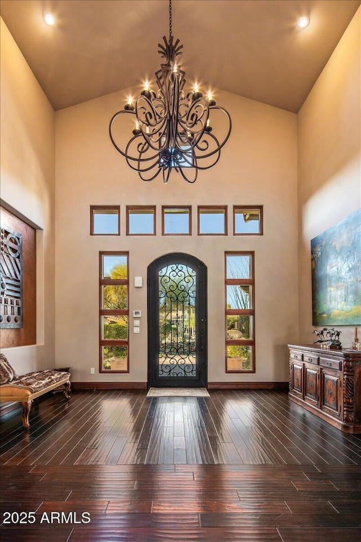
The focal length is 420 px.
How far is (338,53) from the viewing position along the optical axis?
622cm

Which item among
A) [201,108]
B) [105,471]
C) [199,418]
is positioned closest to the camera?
[105,471]

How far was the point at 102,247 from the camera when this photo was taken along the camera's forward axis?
813 cm

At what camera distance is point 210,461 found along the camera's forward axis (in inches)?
154

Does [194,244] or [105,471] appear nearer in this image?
[105,471]

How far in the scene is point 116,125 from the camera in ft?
27.3

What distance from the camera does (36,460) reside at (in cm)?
395

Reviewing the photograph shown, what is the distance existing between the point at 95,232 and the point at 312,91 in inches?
188

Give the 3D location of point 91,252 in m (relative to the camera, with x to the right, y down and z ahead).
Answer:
(-1.73, -0.36, 8.12)

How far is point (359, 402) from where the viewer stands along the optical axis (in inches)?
195

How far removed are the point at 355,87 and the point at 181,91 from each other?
103 inches

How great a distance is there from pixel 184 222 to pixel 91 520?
20.0 feet

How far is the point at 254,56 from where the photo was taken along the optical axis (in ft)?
22.7

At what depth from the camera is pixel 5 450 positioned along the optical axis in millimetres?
4270

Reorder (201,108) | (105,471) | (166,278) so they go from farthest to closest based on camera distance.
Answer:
(166,278) > (201,108) > (105,471)

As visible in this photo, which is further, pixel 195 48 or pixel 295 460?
pixel 195 48

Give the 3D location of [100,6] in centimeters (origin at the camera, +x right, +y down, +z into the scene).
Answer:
(-111, -368, 581)

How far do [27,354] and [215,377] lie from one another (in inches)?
135

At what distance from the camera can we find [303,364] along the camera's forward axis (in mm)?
6418

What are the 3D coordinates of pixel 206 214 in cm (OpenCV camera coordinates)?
(52, -113, 828)

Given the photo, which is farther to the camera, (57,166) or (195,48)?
(57,166)

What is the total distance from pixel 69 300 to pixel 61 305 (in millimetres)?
178

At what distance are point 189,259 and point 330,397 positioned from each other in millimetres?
3747
